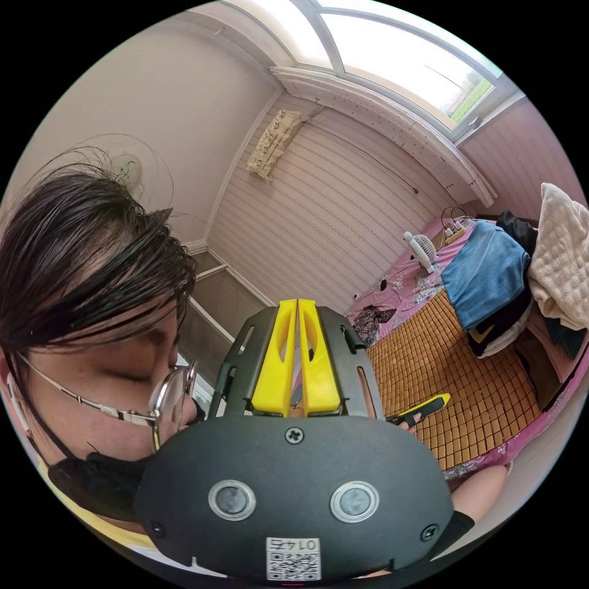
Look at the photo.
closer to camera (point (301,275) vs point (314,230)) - point (314,230)
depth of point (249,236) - 242 cm
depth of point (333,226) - 198 cm
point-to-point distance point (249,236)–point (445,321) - 250 cm
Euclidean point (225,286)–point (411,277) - 253 cm
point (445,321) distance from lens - 63 cm
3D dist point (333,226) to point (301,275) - 80 cm
